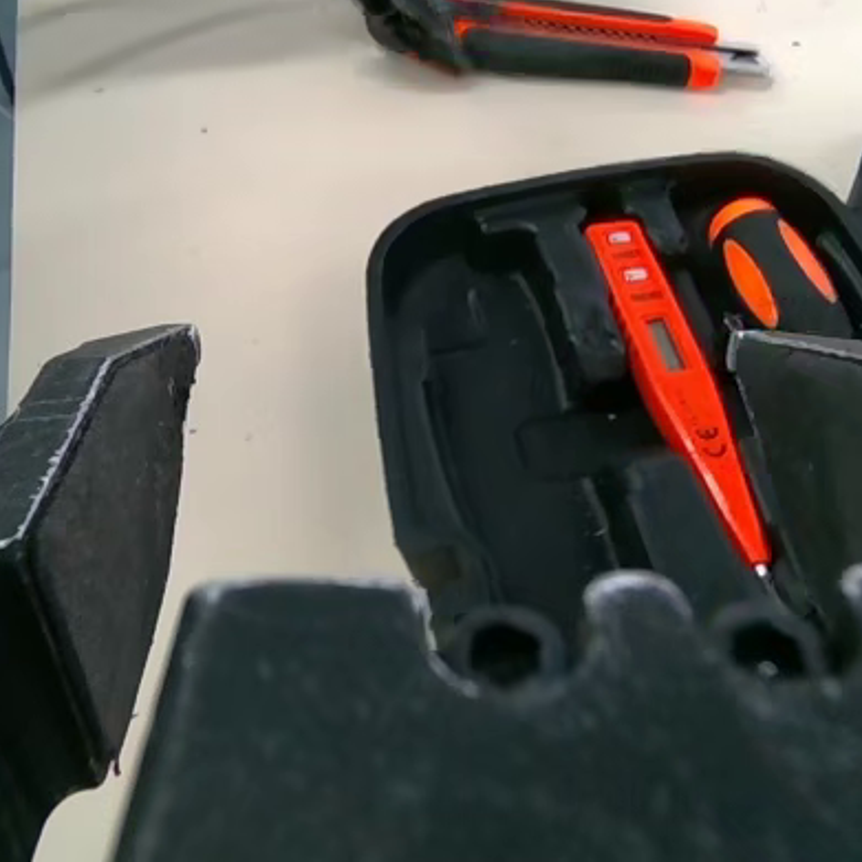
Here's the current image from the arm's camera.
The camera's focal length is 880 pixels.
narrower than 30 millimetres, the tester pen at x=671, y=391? yes
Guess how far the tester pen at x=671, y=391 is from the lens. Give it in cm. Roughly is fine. 21 centimetres
